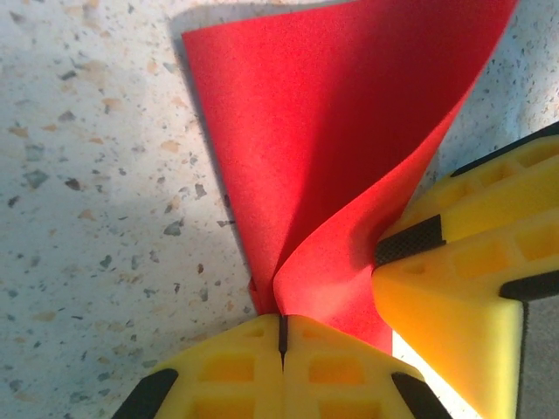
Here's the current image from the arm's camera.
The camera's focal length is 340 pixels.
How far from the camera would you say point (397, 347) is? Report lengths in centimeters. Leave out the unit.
12.9
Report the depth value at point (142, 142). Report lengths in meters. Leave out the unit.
0.067
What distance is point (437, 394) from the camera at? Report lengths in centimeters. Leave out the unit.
5.5
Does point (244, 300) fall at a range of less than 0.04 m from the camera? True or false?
false
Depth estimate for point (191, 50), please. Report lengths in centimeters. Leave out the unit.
6.6
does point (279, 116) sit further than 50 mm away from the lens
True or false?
true
